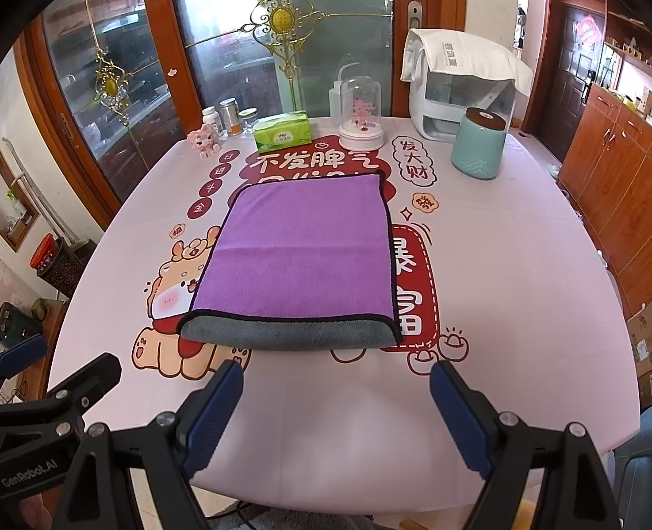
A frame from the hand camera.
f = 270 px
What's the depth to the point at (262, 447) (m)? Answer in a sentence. Seen from the camera, the point at (262, 447) lies at a depth of 0.247 metres.
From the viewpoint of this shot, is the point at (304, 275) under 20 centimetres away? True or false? False.
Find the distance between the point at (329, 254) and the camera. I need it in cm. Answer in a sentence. From where the picture was taken, the point at (329, 254) is about 39.7 centimetres away.
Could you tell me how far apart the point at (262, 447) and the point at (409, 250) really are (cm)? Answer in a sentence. The real-world distance between the point at (262, 447) and the point at (409, 250) is approximately 33.7 centimetres.
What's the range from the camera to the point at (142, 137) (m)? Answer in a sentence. The point at (142, 137) has a depth from the camera of 1.355 metres.
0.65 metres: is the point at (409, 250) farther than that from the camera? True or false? False.
